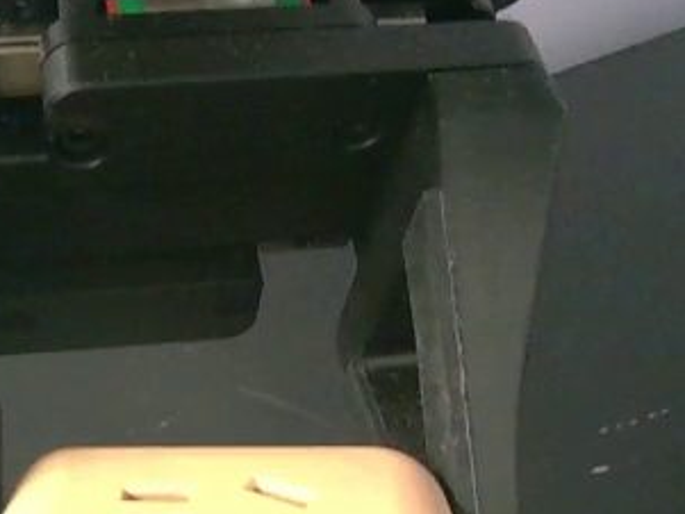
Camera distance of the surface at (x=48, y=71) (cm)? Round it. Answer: 12 centimeters
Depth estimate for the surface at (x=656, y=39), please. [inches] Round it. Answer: 25 inches
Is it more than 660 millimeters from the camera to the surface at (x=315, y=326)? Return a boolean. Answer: false
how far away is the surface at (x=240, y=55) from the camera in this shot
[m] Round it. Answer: 0.13 meters
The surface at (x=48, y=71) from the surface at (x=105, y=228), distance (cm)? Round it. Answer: 3 centimeters
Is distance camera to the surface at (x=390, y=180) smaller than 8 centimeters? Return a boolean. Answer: false
